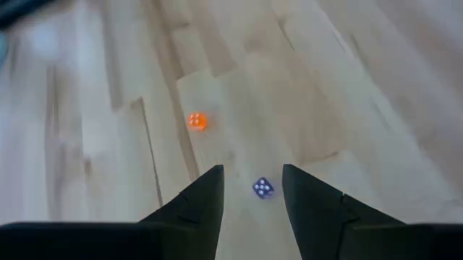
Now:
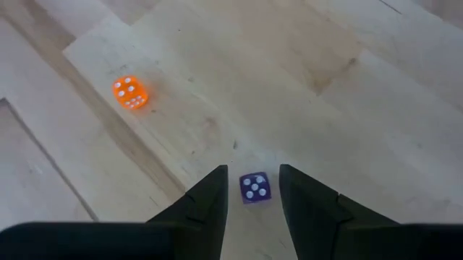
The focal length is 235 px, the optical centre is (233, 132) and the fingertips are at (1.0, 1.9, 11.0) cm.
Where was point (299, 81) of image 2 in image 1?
[292, 152]
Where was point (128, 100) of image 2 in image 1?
[194, 126]
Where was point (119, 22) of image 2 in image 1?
[210, 73]
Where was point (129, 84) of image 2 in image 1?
[197, 118]
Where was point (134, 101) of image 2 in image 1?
[197, 127]
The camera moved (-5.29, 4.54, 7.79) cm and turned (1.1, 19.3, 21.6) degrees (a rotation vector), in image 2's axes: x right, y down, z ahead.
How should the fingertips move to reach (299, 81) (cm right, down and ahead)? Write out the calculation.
Match in image 1: (292, 152)
Lens distortion: small
Without the rotation = (292, 152) rotated by (-1.1, -19.3, -21.6) degrees = (217, 148)
Parallax in x = 217 − 299 = -82 px
Pixels from centre = 217 − 233 = -16 px
Depth = (focal length × move right − pixels from centre × move ahead) ÷ parallax = (235 × (-5.29) − (-16) × 7.79) ÷ (-82) = (-1243.15 − (-124.64)) ÷ (-82) = -1118.51 ÷ (-82) = 13.6 cm
Right of the camera = (x − centre x) × depth ÷ focal length = (299 − 233) × 13.6 ÷ 235 = 3.8 cm
Down from the camera = (y − centre y) × depth ÷ focal length = (81 − 132) × 13.6 ÷ 235 = -3.0 cm
Offset = (right, down, depth) − fingertips = (3.8, -3.0, 13.6) − (1.0, 1.9, 11.0) = (2.8, -4.9, 2.6) cm
Between the fingers? no
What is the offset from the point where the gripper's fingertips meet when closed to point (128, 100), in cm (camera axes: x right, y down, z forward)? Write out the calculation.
Match in image 1: (194, 126)
Lens distortion: small
Without the rotation = (194, 126) rotated by (-1.1, -19.3, -21.6) degrees = (108, 163)
Parallax in y = 163 − 100 = 63 px
Pixels from centre = 163 − 132 = 31 px
Depth = (focal length × move down − pixels from centre × move ahead) ÷ parallax = (235 × 4.54 − 31 × 7.79) ÷ 63 = (1066.9 − 241.49) ÷ 63 = 825.41 ÷ 63 = 13.1 cm
Right of the camera = (x − centre x) × depth ÷ focal length = (128 − 233) × 13.1 ÷ 235 = -5.9 cm
Down from the camera = (y − centre y) × depth ÷ focal length = (100 − 132) × 13.1 ÷ 235 = -1.8 cm
Offset = (right, down, depth) − fingertips = (-5.9, -1.8, 13.1) − (1.0, 1.9, 11.0) = (-6.9, -3.7, 2.1) cm
Between the fingers? no
